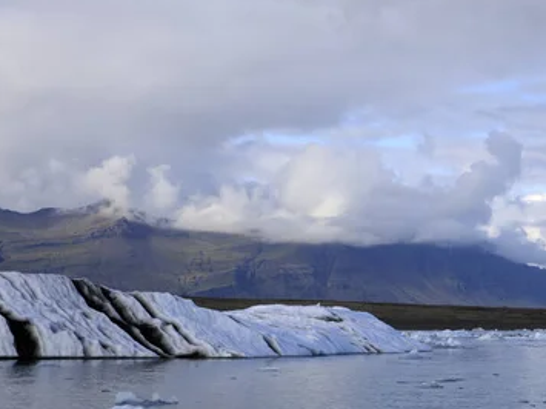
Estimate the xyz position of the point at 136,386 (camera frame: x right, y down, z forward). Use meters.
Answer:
(-3.87, 5.16, 30.18)

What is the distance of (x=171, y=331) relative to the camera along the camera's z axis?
153ft

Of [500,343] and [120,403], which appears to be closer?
[120,403]

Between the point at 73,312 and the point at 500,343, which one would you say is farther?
the point at 500,343

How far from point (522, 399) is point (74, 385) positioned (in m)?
12.5

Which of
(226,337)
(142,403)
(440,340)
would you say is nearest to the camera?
(142,403)

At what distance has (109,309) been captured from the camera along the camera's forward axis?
46259 mm

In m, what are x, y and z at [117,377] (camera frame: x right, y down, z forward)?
(-4.94, 5.52, 34.01)

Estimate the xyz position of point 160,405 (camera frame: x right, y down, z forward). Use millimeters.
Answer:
(-2604, 4662, 24706)

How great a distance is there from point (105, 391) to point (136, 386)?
1.69 m

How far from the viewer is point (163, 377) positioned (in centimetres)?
3449

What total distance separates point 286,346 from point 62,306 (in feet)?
38.1

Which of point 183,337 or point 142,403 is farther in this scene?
point 183,337

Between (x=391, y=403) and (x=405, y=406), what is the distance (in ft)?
2.46

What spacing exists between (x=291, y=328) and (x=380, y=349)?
21.9ft

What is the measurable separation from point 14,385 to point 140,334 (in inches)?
642

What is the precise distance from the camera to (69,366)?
38.8m

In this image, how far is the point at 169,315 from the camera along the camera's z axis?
4782 cm

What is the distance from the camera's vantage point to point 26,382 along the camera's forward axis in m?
30.9

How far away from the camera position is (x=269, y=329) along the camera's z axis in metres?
50.9

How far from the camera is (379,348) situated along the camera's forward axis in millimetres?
57008

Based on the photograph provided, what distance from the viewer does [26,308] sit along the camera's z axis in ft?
140

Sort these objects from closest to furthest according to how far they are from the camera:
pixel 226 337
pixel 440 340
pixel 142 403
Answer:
pixel 142 403
pixel 226 337
pixel 440 340
